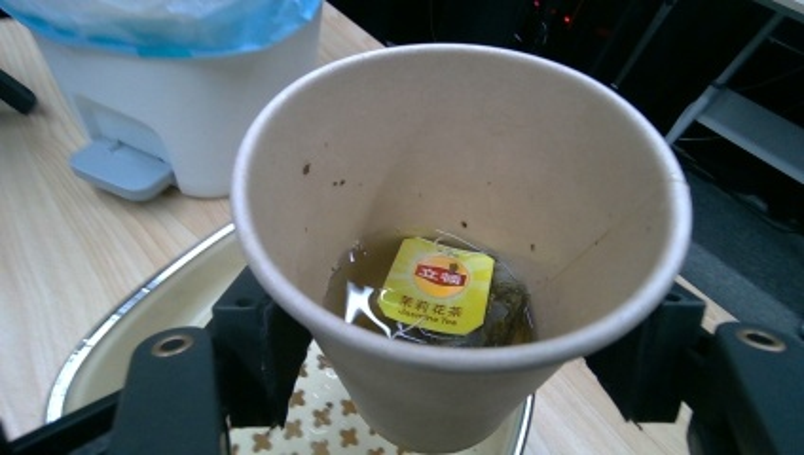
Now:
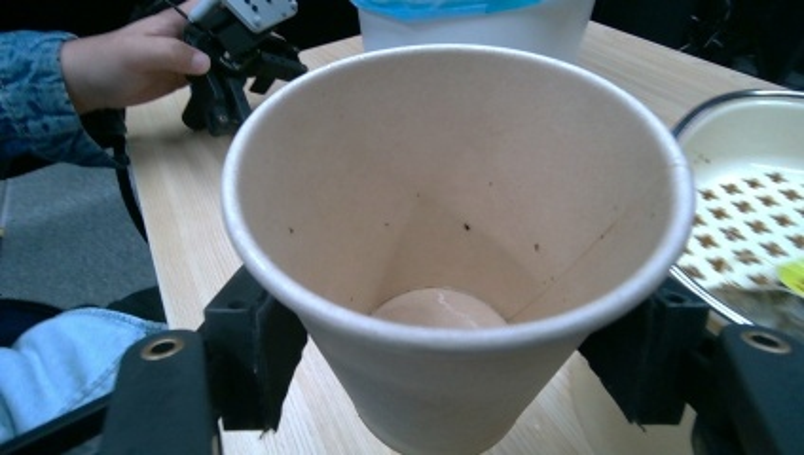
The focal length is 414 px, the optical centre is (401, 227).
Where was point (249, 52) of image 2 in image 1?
out of view
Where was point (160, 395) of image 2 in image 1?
on the gripper
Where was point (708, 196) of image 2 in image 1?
hidden
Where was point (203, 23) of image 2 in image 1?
out of view
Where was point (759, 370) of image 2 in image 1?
on the gripper
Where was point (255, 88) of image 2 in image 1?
out of view
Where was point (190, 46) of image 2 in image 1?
out of view
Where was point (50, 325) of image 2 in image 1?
out of view
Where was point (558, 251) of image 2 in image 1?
moved
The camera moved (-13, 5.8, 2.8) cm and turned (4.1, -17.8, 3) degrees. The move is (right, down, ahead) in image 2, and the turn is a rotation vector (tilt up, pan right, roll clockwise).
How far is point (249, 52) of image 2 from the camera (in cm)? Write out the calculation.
In image 1: out of view, so can't triangulate
Estimated depth ≈ 34.9 cm
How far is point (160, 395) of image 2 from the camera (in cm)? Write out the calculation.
In image 1: it moves with the camera, so can't triangulate
Estimated depth ≈ 5.5 cm
